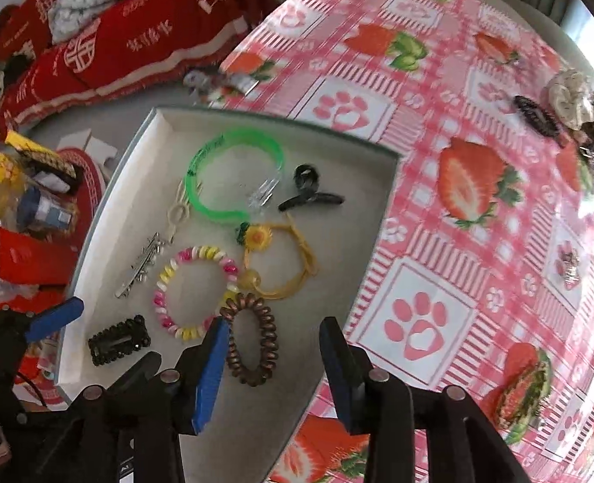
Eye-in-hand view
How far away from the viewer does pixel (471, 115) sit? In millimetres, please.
190 millimetres.
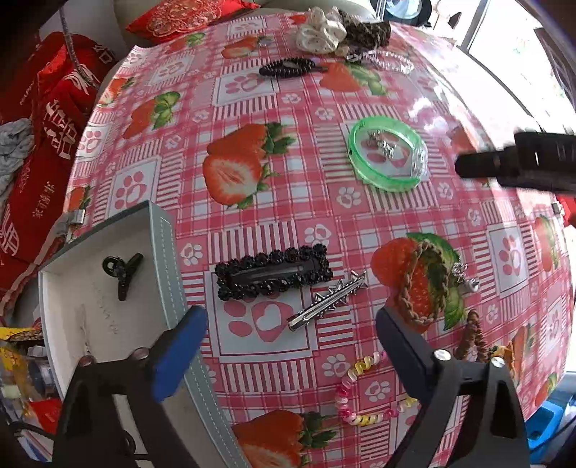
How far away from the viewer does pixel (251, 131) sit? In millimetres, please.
186 millimetres.
